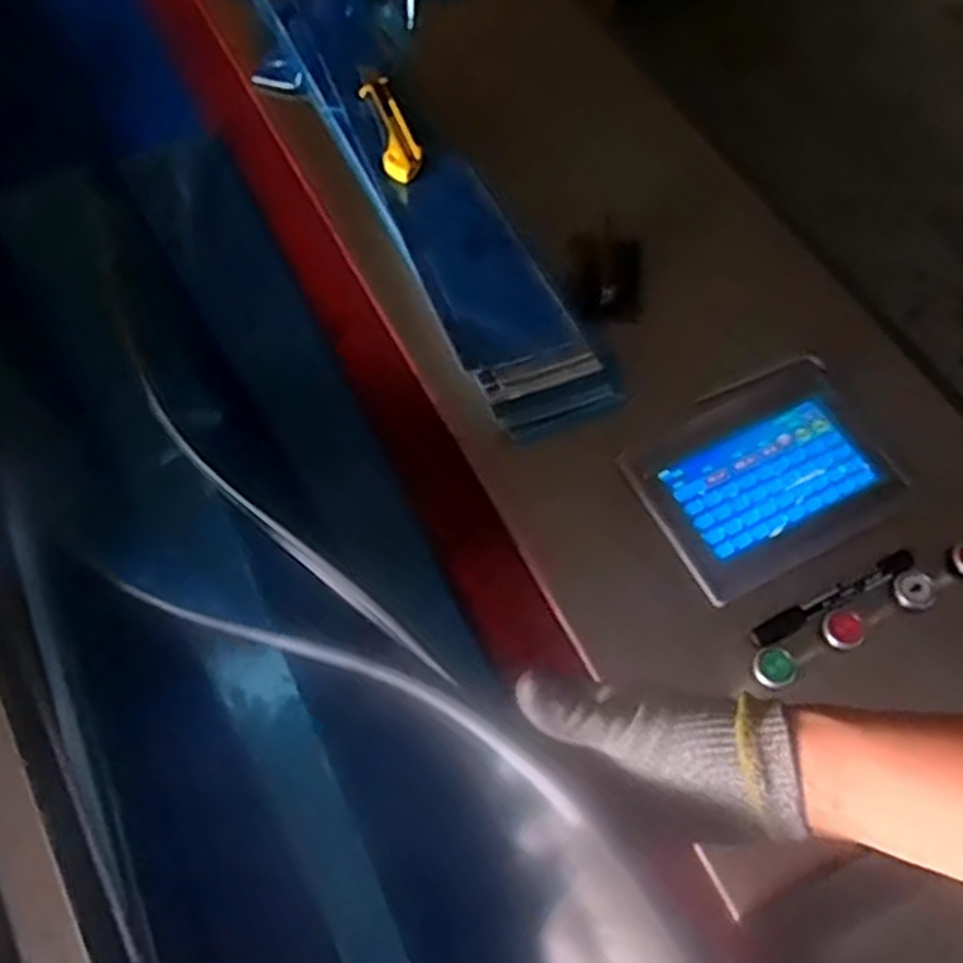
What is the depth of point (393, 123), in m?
0.80
